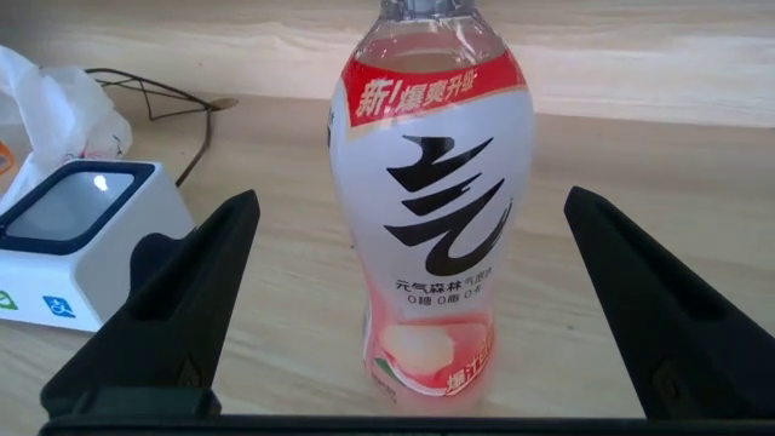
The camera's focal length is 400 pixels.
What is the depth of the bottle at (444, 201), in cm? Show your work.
Real size ≈ 5.3 cm
Edge pixels: (342, 201), (518, 201)
Apparent size = 518 - 342 = 176 px
Depth = focal length · real size / apparent size = 400 · 5.3 / 176 = 12.0 cm
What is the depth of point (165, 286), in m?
0.08
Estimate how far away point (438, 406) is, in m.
0.17
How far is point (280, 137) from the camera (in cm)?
44.9
